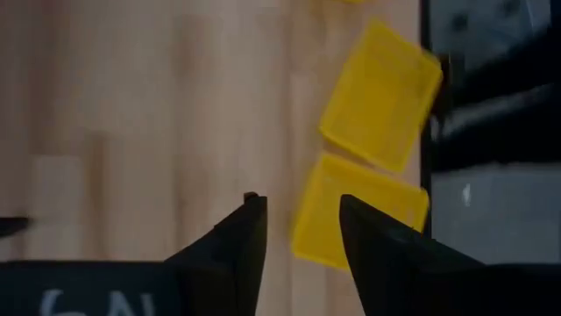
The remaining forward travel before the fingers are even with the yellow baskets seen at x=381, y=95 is 12 inches.
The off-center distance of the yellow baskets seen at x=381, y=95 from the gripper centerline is 5 inches right.
